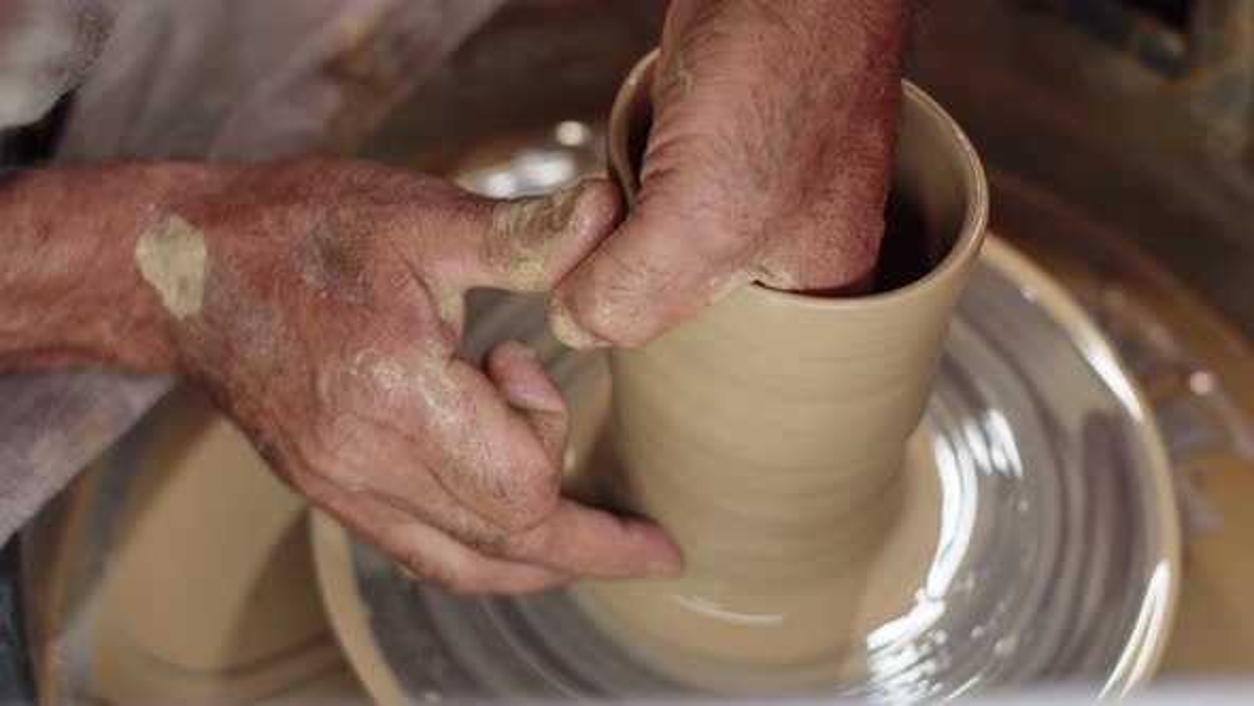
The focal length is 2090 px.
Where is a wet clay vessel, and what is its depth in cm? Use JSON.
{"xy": [789, 436], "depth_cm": 59.0}
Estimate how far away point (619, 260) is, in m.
0.533
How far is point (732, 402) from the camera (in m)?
0.582
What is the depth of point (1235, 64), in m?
0.844
